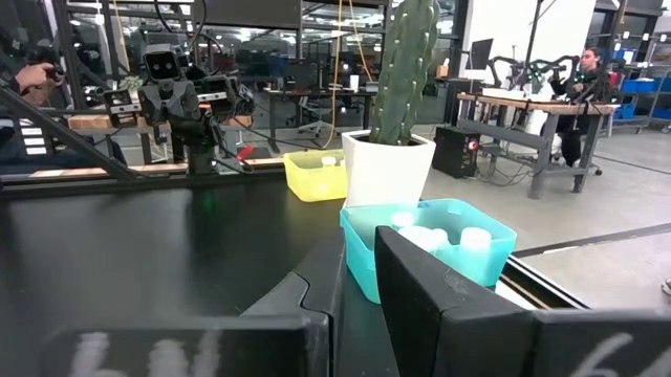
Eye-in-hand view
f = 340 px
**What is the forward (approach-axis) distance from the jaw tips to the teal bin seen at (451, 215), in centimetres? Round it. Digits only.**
33

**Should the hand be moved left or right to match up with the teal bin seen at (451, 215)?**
right

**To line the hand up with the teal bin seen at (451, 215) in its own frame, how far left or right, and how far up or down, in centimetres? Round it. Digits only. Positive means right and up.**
(15, -15)

